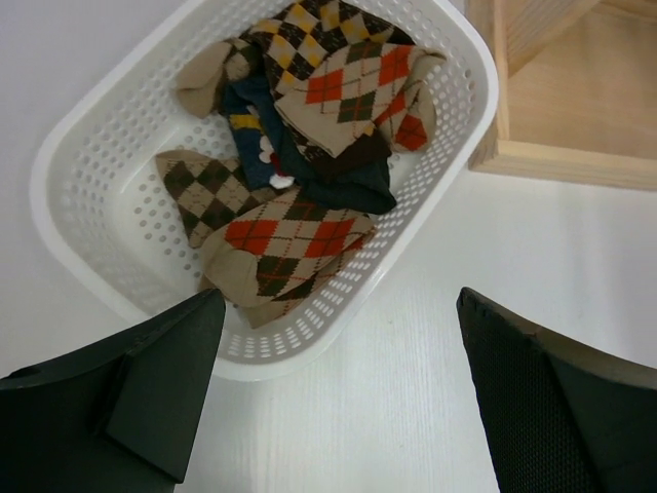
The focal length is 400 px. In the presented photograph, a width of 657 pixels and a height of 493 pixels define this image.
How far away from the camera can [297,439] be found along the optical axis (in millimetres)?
350

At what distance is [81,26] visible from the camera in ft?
1.187

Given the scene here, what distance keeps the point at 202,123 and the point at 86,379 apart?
33.0 centimetres

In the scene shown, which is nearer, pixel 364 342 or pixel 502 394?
pixel 502 394

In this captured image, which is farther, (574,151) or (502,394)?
(574,151)

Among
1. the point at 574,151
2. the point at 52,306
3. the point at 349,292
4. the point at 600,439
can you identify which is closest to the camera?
the point at 600,439

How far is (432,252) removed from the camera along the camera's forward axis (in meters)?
0.401

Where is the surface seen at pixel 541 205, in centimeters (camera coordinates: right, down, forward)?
(22.7, -4.5, 43.5)

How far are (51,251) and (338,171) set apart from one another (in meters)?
0.214

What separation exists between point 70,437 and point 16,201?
1.149ft

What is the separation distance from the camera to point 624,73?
48.1cm

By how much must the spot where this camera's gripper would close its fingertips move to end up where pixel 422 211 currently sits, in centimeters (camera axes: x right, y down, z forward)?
(6.8, -4.7, 16.2)

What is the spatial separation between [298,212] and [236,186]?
0.186 ft

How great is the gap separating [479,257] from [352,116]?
192mm

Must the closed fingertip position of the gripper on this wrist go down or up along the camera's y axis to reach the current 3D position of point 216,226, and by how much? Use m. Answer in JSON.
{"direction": "up", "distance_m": 0.036}

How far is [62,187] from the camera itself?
0.273 metres

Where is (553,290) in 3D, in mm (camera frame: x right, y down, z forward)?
(234, 46, 423)

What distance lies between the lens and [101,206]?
1.064 feet

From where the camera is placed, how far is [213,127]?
0.365 meters

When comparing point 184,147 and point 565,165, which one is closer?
point 184,147

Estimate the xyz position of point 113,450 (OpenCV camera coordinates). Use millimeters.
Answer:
(-45, 41, 80)

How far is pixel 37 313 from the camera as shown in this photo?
0.323 m

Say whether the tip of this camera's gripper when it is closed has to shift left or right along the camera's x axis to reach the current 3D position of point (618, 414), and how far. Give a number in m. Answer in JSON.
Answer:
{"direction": "right", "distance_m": 0.044}

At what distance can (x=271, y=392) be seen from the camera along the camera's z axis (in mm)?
351

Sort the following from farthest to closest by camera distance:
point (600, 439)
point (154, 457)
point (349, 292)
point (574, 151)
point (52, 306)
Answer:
point (574, 151) → point (52, 306) → point (349, 292) → point (154, 457) → point (600, 439)

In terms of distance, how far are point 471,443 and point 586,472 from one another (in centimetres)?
35.3

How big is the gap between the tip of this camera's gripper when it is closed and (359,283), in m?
0.152
